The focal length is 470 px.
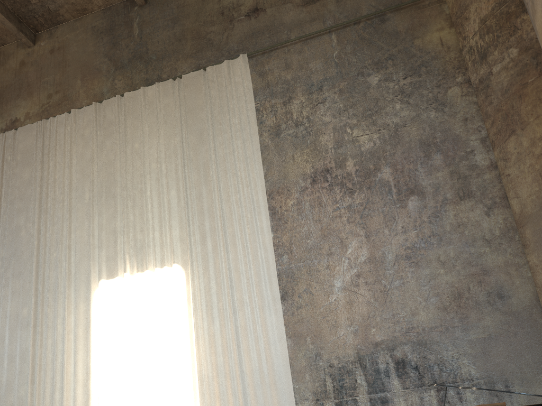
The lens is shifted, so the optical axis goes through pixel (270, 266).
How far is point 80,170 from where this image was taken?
33.0ft

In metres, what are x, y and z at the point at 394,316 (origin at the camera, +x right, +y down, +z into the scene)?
(2.00, 0.82, 7.54)

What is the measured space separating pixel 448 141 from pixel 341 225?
2.34 metres

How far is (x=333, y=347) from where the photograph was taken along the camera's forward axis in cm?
768

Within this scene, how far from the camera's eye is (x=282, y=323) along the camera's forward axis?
7897mm

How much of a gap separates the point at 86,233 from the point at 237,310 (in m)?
3.78

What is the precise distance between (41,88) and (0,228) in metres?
3.70

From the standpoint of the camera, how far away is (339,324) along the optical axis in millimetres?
7758

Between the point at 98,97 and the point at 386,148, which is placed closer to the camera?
the point at 386,148

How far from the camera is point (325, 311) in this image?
25.9 feet

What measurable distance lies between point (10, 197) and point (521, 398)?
422 inches

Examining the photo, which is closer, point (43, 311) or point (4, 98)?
point (43, 311)

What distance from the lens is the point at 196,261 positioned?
8.67 m

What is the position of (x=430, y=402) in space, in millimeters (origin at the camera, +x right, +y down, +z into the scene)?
(2420, 2068, 7053)

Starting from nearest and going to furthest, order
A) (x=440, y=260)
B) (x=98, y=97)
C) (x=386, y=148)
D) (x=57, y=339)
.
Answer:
(x=440, y=260), (x=386, y=148), (x=57, y=339), (x=98, y=97)

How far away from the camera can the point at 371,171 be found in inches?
328

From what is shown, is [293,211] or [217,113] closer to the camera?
[293,211]

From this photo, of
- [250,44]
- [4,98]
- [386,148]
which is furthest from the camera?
[4,98]

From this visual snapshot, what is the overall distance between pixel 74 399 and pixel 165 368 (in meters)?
1.86

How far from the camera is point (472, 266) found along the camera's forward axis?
741cm

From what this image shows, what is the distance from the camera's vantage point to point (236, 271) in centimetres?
839

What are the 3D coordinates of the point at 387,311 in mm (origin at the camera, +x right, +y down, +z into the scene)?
(1897, 740, 7595)

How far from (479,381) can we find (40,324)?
8034 mm
